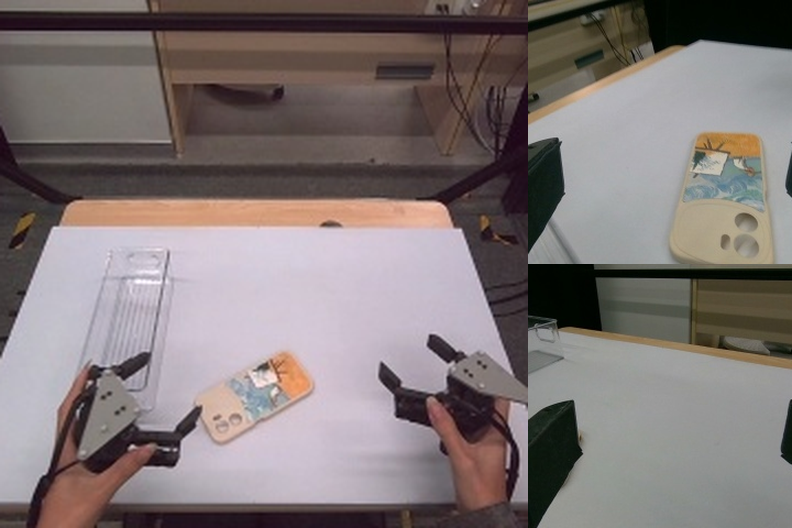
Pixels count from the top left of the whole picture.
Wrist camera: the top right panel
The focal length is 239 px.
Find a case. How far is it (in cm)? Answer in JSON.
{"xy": [725, 198], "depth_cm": 22.5}
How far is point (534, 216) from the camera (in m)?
0.071
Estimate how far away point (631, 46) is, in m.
1.799
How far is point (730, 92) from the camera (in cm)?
41.0
